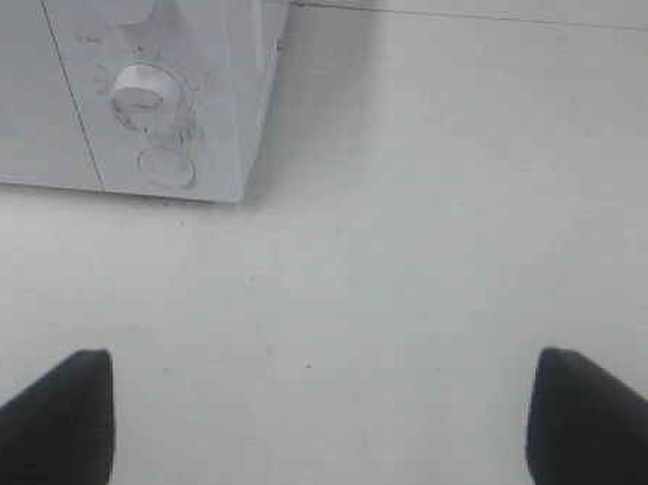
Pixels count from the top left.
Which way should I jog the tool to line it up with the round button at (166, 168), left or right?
Left.

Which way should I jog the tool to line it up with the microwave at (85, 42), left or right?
Left.

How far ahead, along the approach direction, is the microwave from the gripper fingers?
0.29 metres.

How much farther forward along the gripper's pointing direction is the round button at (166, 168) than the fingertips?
0.33 metres.

